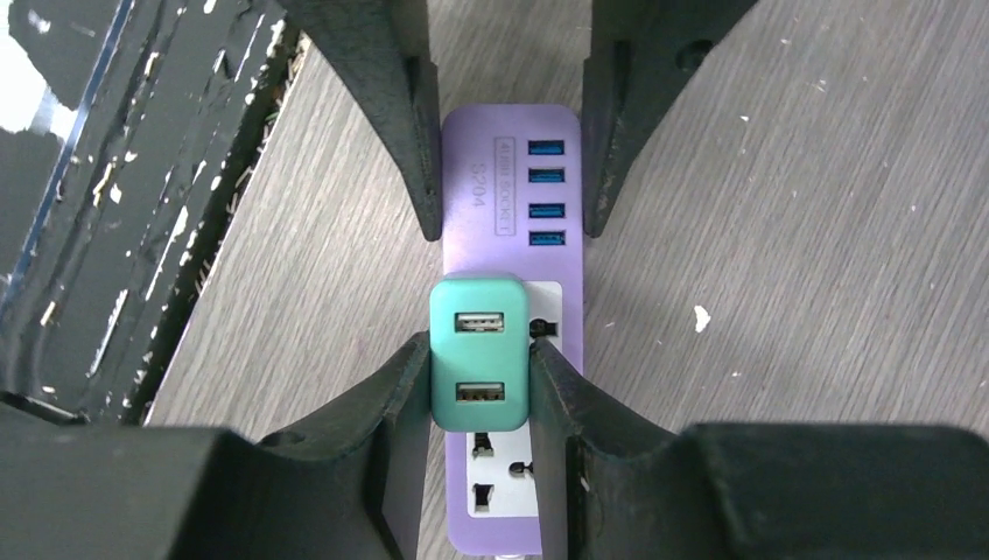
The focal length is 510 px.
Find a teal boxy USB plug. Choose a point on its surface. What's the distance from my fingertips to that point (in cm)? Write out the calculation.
Where the fingertips would meet: pixel (478, 347), depth ~ 14.9 cm
Teal boxy USB plug: pixel (478, 303), depth ~ 12.9 cm
Ahead = object depth - fingertip depth = 12.9 - 14.9 = -2.0 cm
Right of the fingertips ~ 0.1 cm
Down from the fingertips ~ -1.4 cm
Total distance = sqrt(ahead**2 + right**2 + down**2) = sqrt((-2.0)**2 + 0.1**2 + (-1.4)**2) = 2.4 cm
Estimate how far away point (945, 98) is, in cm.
20.1
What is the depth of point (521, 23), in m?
0.201
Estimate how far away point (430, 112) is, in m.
0.147
